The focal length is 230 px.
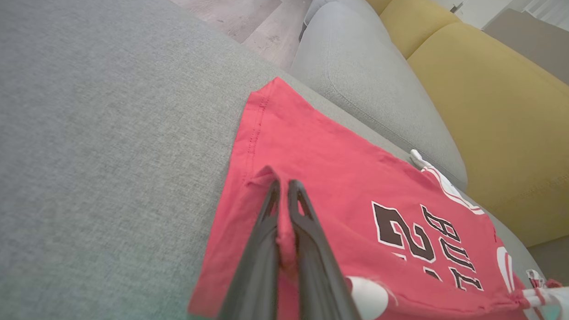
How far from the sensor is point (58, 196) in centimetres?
10.4

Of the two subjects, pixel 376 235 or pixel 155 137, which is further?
pixel 376 235

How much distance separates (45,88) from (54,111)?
0.020 metres

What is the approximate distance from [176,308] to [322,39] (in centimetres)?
81.0

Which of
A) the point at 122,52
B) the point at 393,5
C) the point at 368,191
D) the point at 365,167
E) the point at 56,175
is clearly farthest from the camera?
the point at 393,5

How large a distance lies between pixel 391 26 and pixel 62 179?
2290mm

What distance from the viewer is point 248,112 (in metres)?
0.200

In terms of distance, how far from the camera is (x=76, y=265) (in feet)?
0.306

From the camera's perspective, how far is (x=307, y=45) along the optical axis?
831 millimetres

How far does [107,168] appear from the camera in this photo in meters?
0.122

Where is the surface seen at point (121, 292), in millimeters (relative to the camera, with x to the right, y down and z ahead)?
(-73, 59, 95)

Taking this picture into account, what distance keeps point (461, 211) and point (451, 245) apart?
0.334 ft

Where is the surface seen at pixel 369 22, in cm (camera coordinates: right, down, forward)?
(45.5, -73.5, 120.6)

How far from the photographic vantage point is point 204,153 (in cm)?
15.7

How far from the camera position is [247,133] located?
183 mm

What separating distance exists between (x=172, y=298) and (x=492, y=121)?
98.0cm

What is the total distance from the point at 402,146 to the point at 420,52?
108.3 cm

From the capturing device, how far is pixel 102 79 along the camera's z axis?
15.4 centimetres

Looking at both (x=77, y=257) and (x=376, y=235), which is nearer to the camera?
(x=77, y=257)

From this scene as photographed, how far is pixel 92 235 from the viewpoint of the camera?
0.102 m

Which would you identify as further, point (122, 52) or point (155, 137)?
point (122, 52)

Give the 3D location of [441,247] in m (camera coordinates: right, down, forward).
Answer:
(0.170, 0.095, 0.234)

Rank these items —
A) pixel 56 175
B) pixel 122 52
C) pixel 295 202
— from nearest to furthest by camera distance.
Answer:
pixel 295 202, pixel 56 175, pixel 122 52
